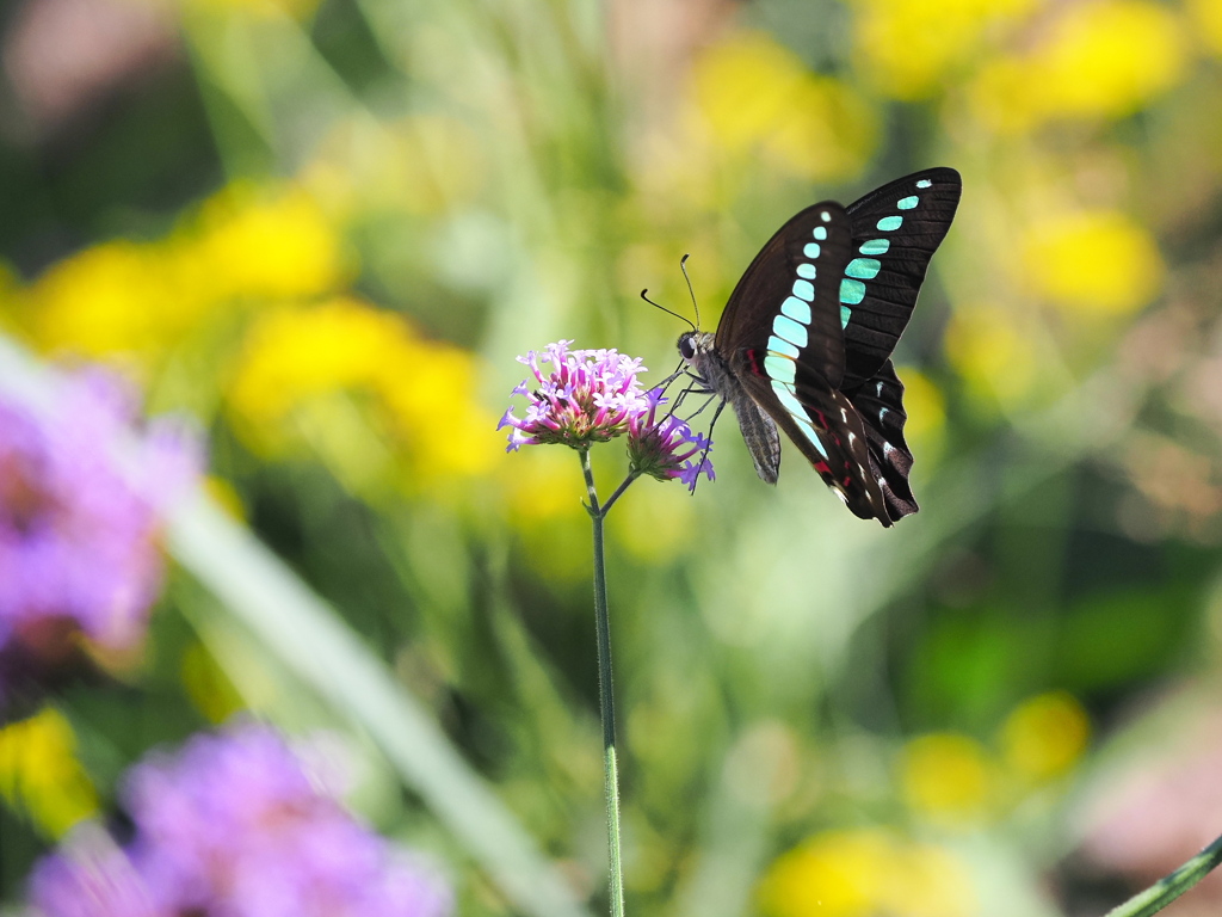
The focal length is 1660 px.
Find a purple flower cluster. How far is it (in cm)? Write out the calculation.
Location: (603, 412)
Edge pixels: (524, 380), (710, 461)
Span in pixels = √((710 - 524)² + (461 - 380)²) = 203 px
Real span ≈ 2.5 cm
Distance = focal length × real span / span in pixels = 1660 × 2.5 / 203 = 20.4 cm
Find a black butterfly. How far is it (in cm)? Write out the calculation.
Location: (832, 338)
Edge pixels: (773, 481), (869, 194)
Span in pixels = √((869 - 773)² + (481 - 194)²) = 303 px
Real span ≈ 4.4 cm
Distance = focal length × real span / span in pixels = 1660 × 4.4 / 303 = 24.1 cm
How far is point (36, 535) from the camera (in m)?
0.284
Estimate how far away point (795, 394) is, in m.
0.234
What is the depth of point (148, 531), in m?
0.300
